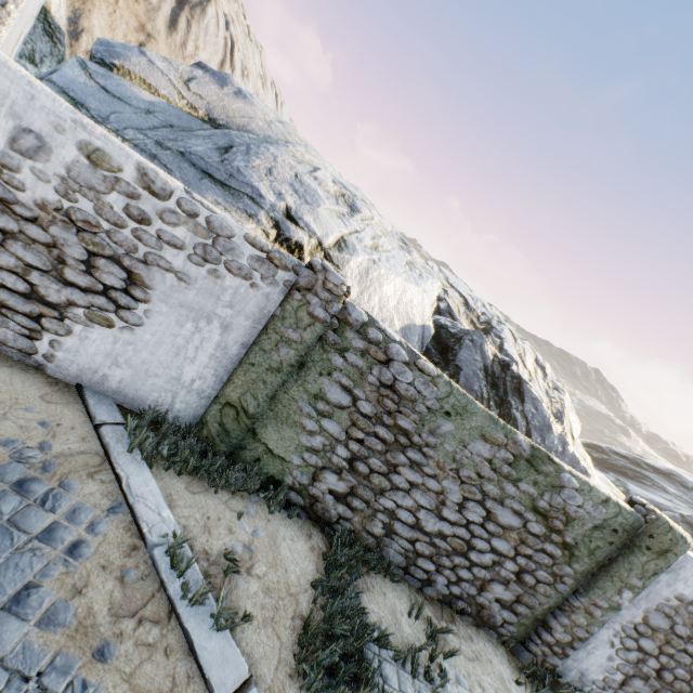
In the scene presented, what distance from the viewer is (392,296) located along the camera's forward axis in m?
7.31

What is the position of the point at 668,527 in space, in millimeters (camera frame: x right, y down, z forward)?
(4728, 2662, 5086)

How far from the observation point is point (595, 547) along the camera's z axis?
531 cm

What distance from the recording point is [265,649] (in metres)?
3.33

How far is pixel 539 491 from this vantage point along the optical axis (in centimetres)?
515

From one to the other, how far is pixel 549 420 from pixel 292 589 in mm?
6478

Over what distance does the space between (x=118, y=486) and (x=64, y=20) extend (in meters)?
11.4

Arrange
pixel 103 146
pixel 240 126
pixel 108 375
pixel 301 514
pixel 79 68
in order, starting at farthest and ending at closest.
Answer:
pixel 240 126
pixel 79 68
pixel 301 514
pixel 108 375
pixel 103 146

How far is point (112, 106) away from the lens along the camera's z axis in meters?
5.83

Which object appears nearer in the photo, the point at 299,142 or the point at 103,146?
the point at 103,146

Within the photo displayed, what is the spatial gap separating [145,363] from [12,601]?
2703 millimetres

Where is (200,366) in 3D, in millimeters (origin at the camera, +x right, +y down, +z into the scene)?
(-2019, 278, 4805)

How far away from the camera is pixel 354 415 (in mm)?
4938

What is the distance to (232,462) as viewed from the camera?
5102 millimetres

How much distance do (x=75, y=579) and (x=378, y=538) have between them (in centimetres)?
383

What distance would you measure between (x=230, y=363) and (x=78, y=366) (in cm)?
188

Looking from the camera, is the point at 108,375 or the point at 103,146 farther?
the point at 108,375

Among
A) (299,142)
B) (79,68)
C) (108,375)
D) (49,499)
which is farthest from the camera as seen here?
(299,142)

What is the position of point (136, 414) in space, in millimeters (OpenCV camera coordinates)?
(-2929, 946, 4844)

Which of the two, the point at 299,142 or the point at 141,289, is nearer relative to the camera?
the point at 141,289

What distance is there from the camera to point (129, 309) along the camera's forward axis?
4375 mm

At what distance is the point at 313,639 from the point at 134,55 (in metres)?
11.0

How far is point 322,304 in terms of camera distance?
14.9 feet
